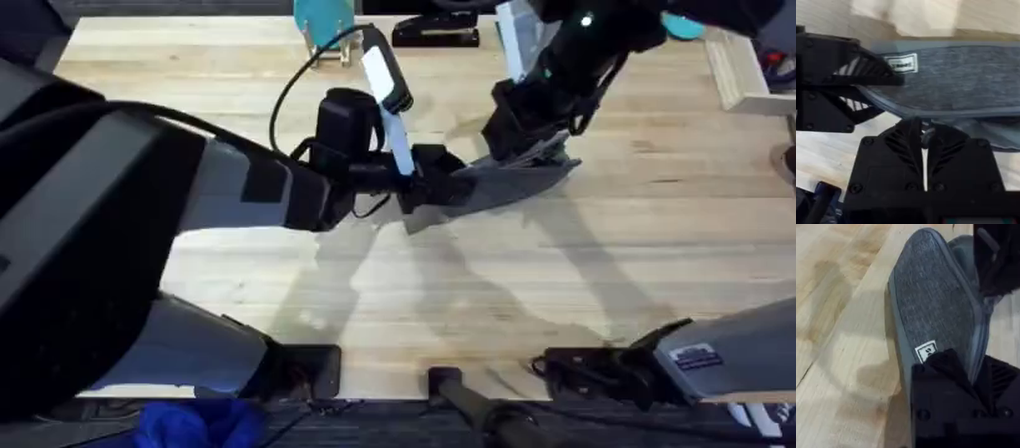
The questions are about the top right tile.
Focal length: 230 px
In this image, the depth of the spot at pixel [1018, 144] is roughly 9 in.
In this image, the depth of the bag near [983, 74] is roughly 9 in.
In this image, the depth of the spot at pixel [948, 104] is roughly 9 in.
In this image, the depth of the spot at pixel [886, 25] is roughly 11 in.
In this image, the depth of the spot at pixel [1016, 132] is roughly 9 in.
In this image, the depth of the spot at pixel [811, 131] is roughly 8 in.
